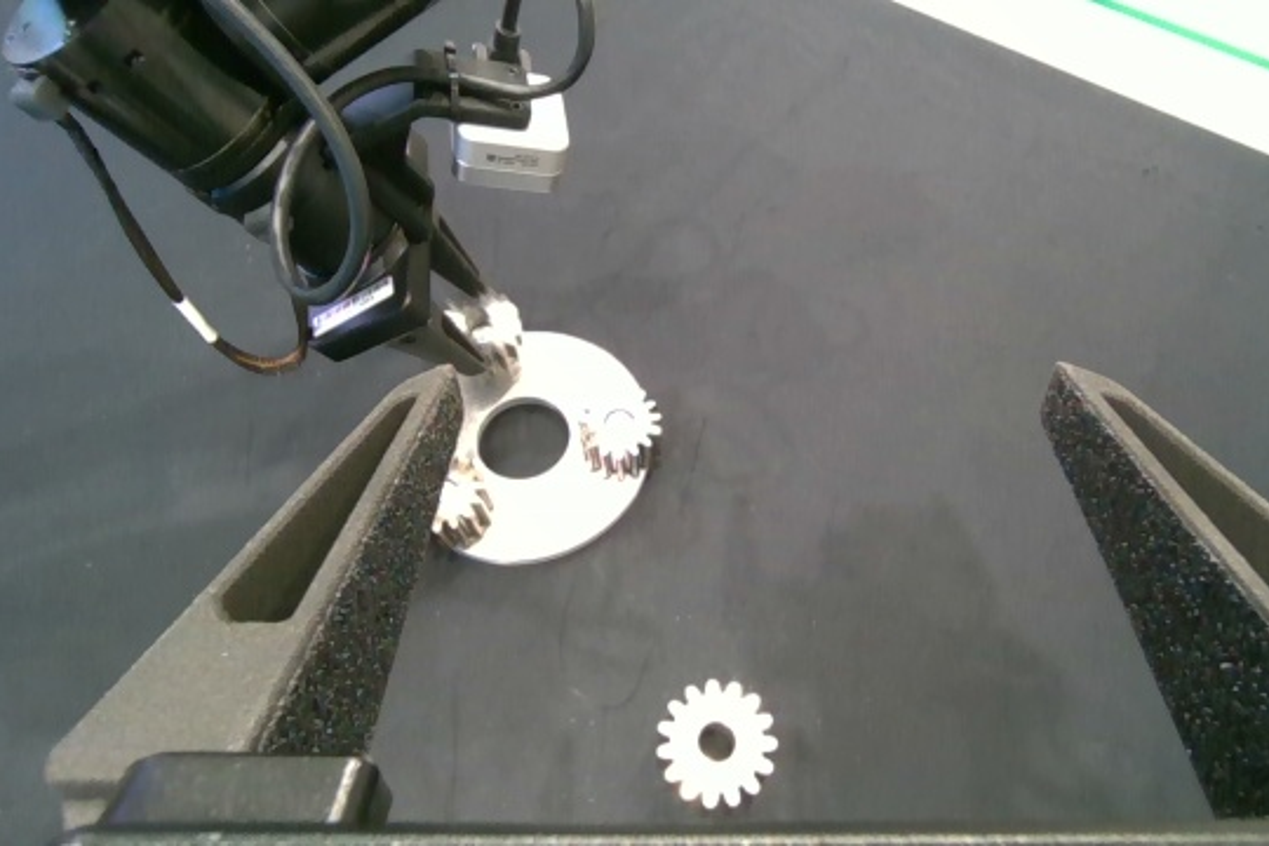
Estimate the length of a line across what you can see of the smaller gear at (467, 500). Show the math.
True size ≈ 4.0 cm
Endpoints: (455, 545), (476, 468)
Size in pixels = sqrt((476 - 455)^2 + (545 - 468)^2) = 80 px
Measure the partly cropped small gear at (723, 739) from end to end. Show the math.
True size ≈ 5.0 cm
Endpoints: (666, 778), (765, 712)
Size in pixels = sqrt((765 - 666)^2 + (778 - 712)^2) = 119 px
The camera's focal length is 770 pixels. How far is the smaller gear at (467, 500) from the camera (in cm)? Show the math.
Distance = focal length * true size / size in pixels = 770 * 4.0 / 80 = 38.5 cm
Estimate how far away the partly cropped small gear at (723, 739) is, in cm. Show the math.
Distance = focal length * true size / size in pixels = 770 * 5.0 / 119 = 32.4 cm
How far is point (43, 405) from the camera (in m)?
0.43
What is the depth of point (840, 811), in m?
0.34
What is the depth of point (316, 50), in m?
0.25
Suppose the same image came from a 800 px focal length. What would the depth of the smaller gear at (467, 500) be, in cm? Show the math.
Distance = focal length * true size / size in pixels = 800 * 4.0 / 80 = 40.0 cm
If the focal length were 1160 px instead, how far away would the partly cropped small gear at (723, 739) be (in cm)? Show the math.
Distance = focal length * true size / size in pixels = 1160 * 5.0 / 119 = 48.7 cm
